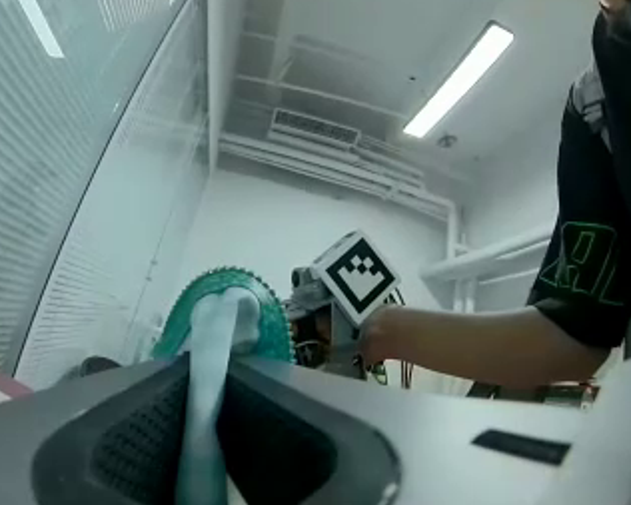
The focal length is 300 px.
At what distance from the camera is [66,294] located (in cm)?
68.2

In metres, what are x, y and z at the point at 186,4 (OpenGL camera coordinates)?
(-0.435, 0.981, -0.872)

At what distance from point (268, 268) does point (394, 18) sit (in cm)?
246.5

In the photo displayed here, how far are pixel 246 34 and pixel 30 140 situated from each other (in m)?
2.54

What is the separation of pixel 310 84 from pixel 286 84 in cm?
28.1

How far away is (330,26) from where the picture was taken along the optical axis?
2185mm

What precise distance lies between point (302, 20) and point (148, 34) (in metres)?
1.93

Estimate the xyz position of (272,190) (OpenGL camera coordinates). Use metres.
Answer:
(-0.443, 0.665, -3.244)

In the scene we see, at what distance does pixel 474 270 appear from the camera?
323.2cm

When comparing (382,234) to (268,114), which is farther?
(382,234)

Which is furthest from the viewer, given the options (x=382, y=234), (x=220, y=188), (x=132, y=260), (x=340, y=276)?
(x=382, y=234)

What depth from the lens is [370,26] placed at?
2173mm

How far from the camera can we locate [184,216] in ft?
7.26

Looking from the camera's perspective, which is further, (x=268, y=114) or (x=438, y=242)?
(x=438, y=242)

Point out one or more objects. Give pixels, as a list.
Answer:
- pouch (228, 300)

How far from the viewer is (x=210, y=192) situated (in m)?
2.95

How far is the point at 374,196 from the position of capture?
146.45 inches

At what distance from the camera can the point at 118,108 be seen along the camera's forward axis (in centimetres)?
66.9
